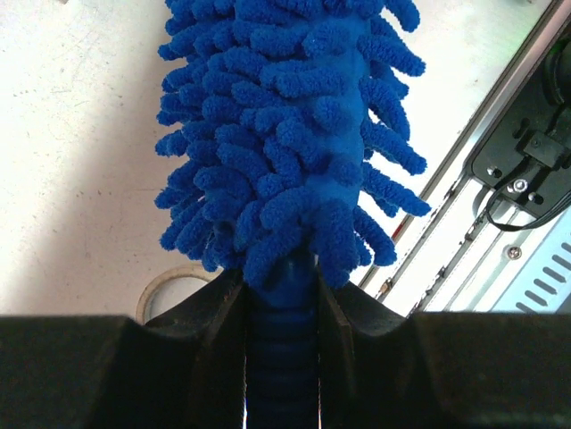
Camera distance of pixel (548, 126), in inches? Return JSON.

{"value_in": 9.7}

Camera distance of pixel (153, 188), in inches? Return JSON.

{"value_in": 11.3}

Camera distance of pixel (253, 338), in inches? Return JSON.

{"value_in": 4.4}

